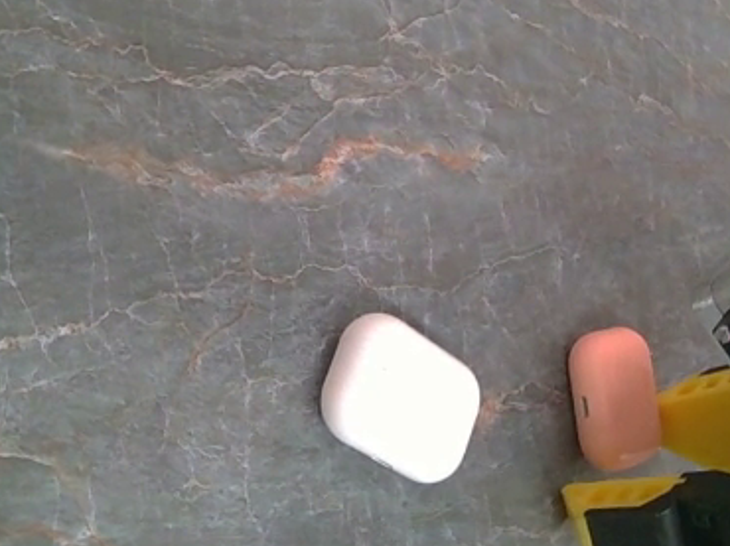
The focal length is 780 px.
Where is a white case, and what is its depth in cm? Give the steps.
Position in the image: (401, 401)
Edges: (371, 455), (431, 342)
Apparent span = √((431 − 371)² + (455 − 342)²) = 128 px
Physical span ≈ 4.3 cm
Depth = focal length × physical span / apparent span = 780 × 4.3 / 128 = 26.2 cm
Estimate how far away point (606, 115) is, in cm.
38.6
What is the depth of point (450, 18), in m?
0.322
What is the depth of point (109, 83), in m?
0.223
